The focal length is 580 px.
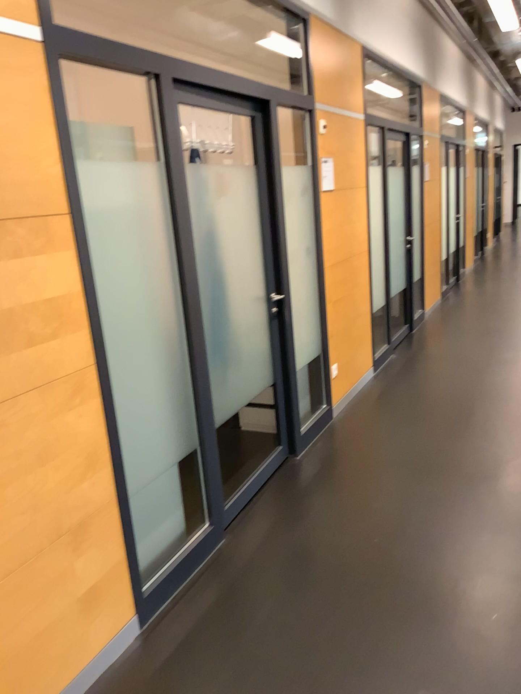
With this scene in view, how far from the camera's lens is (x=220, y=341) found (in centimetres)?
286

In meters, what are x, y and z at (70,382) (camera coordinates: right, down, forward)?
(-0.61, 0.14, 1.88)

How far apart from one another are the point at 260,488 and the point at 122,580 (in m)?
1.14

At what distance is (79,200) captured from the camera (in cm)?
195

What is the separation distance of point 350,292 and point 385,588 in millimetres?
2420

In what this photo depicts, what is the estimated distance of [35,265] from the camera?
1725 millimetres

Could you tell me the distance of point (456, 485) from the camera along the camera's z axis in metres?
3.04

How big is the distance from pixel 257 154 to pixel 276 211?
0.34 m

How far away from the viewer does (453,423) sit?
3859mm

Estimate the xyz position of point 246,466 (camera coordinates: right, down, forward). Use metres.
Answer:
(-0.07, 0.77, 3.48)

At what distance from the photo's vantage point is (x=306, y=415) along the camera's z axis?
12.5 ft

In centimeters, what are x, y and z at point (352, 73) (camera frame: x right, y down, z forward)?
(72, -204, 442)

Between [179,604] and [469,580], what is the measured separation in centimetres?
117

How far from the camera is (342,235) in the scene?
4293 millimetres

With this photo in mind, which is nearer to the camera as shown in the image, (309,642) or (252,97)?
(309,642)

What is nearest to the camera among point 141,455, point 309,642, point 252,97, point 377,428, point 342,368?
point 309,642

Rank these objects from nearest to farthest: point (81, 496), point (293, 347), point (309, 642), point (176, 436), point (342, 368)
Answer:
point (81, 496), point (309, 642), point (176, 436), point (293, 347), point (342, 368)

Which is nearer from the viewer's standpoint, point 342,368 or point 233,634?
point 233,634

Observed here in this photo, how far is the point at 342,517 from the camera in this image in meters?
2.85

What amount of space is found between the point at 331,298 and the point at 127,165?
2376mm

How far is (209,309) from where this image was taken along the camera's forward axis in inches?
108

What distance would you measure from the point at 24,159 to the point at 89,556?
1.31 m

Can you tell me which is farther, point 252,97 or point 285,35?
point 285,35
